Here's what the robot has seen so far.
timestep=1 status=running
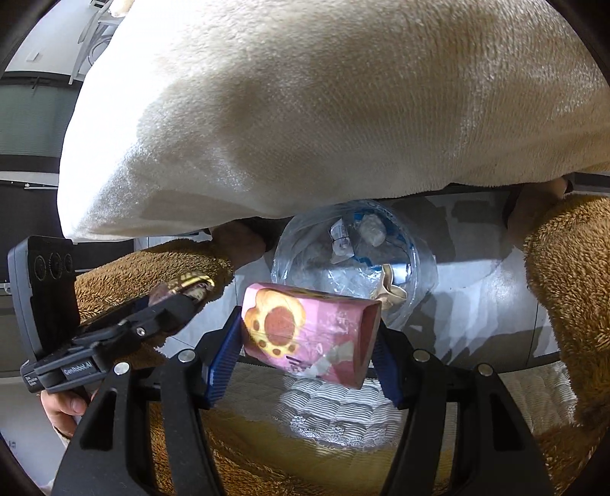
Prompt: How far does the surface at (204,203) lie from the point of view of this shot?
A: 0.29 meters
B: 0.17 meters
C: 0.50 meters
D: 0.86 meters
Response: B

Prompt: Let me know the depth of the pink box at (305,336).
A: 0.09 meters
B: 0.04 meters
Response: A

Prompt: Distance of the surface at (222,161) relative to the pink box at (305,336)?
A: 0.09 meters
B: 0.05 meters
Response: A

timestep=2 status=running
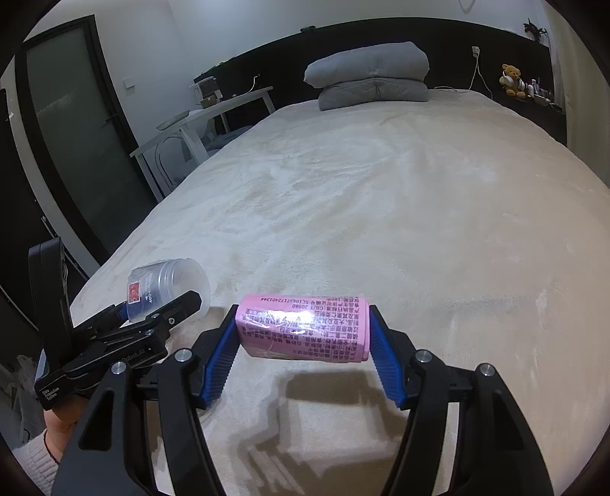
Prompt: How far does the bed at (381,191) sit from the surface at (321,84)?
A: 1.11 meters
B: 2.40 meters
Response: A

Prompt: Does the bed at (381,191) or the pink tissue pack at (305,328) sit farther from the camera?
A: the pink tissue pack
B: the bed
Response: B

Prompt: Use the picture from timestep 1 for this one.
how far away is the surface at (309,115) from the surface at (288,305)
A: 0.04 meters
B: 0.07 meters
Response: B

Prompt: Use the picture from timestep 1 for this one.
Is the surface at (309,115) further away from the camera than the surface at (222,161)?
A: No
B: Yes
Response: A

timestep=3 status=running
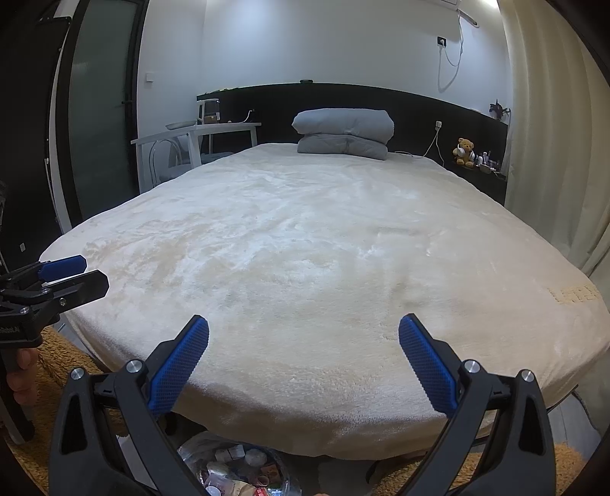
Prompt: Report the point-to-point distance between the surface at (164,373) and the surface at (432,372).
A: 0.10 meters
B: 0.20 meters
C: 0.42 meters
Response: A

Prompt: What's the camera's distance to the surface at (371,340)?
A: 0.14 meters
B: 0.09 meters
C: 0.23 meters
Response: C

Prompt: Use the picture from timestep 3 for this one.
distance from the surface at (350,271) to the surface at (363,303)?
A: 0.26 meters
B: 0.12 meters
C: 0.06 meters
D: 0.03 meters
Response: C

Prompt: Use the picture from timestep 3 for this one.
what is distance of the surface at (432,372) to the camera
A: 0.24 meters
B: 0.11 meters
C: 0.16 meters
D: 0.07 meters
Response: D

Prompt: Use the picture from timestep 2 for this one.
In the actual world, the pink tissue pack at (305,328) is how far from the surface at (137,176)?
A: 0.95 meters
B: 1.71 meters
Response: B

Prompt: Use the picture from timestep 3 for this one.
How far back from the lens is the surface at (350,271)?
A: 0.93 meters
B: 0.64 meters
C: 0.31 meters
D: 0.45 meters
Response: C

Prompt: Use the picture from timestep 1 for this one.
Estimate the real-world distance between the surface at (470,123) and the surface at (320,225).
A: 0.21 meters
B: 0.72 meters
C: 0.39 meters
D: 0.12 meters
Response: C

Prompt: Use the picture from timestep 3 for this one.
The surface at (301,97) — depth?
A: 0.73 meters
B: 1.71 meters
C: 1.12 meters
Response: B

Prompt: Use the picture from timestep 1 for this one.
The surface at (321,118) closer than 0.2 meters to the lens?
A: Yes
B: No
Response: A

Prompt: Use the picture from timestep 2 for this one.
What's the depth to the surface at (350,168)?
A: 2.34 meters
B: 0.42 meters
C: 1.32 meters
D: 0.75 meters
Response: B

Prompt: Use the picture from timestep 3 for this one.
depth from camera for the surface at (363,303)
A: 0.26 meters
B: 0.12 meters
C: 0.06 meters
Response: A

